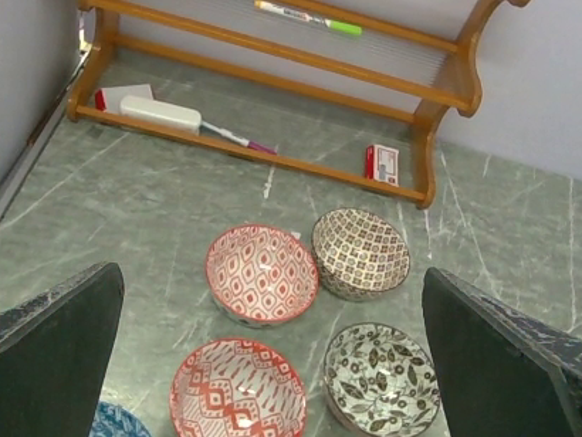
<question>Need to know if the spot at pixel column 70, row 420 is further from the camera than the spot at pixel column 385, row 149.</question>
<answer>no</answer>
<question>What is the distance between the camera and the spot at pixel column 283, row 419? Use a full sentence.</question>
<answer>The z-distance from the camera to the spot at pixel column 283, row 419 is 50.8 centimeters.</answer>
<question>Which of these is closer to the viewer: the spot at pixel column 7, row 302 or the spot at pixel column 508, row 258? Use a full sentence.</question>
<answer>Looking at the spot at pixel column 7, row 302 and the spot at pixel column 508, row 258, what sits nearer the lens is the spot at pixel column 7, row 302.</answer>
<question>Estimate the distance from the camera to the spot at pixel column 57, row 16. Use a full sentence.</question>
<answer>In camera coordinates, the spot at pixel column 57, row 16 has a depth of 67.5 centimeters.</answer>
